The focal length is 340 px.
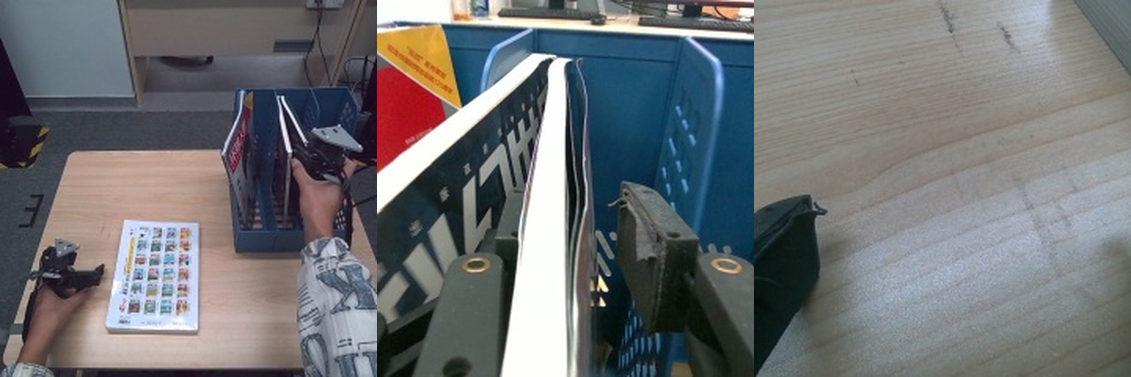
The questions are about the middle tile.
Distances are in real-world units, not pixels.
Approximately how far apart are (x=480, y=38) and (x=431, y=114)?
52 millimetres

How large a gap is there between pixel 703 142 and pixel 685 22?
145.2 centimetres

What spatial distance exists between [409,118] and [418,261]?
0.133m

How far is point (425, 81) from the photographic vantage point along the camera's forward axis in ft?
0.610

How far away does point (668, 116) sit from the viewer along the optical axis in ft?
0.655

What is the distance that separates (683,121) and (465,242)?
0.120 meters

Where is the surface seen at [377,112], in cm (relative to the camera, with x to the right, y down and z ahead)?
(-9.2, -3.7, 16.1)

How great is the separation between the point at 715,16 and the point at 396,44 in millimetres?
1642

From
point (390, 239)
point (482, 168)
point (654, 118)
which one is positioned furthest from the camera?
point (654, 118)

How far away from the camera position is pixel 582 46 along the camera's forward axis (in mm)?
190

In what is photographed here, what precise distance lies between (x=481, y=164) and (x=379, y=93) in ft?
0.341

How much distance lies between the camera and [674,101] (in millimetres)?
188

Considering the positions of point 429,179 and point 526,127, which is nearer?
point 429,179

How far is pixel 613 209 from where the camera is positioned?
9.43 inches

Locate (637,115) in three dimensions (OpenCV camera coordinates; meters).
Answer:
(0.042, -0.043, 0.204)

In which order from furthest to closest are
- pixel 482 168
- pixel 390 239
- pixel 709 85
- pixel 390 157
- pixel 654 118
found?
pixel 654 118 → pixel 390 157 → pixel 709 85 → pixel 482 168 → pixel 390 239

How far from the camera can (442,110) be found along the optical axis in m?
0.199

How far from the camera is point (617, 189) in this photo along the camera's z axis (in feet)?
0.755

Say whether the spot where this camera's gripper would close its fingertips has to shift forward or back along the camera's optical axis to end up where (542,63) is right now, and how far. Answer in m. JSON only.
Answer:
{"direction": "forward", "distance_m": 0.058}

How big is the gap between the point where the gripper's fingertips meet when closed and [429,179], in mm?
55

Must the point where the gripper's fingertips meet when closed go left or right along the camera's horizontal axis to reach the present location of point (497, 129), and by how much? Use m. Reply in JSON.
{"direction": "left", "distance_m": 0.024}

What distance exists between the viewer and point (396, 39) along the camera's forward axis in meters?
0.168

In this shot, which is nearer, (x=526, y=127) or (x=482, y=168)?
(x=482, y=168)

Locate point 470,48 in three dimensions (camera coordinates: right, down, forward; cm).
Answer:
(-5.6, -8.2, 19.6)

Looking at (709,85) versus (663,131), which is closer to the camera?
(709,85)

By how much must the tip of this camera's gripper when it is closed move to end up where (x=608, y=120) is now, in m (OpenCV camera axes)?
(0.022, -0.050, 0.095)

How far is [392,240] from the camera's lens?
60mm
